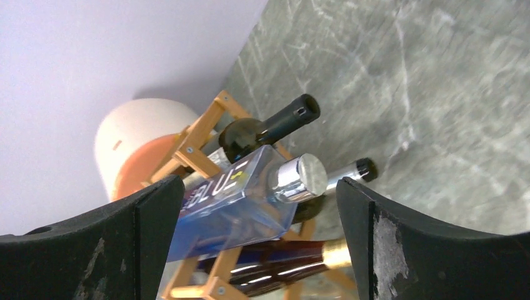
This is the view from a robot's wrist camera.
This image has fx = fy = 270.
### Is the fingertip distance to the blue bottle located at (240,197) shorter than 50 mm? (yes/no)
no

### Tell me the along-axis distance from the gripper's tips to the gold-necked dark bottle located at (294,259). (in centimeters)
approximately 2.0 cm

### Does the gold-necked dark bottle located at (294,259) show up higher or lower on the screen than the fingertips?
lower

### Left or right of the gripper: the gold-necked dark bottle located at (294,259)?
right

